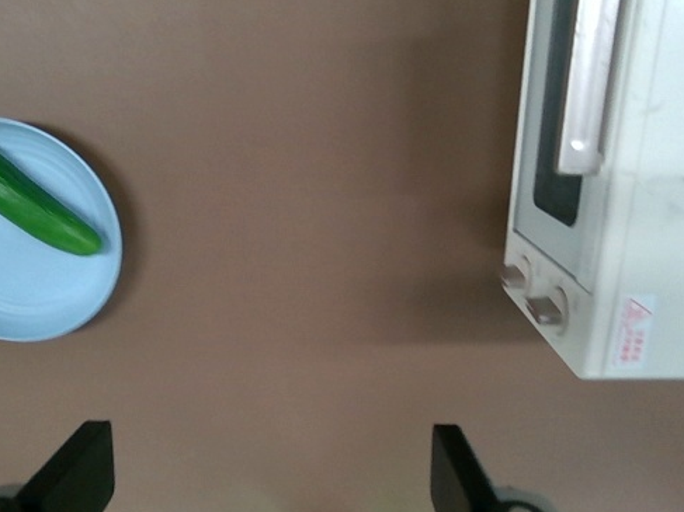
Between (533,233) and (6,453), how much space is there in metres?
0.62

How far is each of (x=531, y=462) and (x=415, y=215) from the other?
0.34 metres

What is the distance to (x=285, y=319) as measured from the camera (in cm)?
57.7

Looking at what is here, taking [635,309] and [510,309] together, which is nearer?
[635,309]

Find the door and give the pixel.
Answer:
(552,98)

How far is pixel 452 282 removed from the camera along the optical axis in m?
0.57

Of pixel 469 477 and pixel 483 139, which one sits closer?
pixel 469 477

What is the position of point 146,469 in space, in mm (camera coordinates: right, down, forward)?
(-229, 250, 628)

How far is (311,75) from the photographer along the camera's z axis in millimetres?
499

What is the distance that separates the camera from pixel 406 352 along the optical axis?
0.60m

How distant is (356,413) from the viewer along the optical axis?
0.62m

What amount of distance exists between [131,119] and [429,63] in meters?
0.29

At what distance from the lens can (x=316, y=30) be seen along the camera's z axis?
1.594ft

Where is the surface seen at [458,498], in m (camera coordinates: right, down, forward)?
(0.024, 0.049, 0.112)

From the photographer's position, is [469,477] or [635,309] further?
[635,309]

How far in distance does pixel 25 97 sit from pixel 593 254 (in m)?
0.50

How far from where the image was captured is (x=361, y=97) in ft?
1.67

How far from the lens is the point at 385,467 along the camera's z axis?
0.65 m
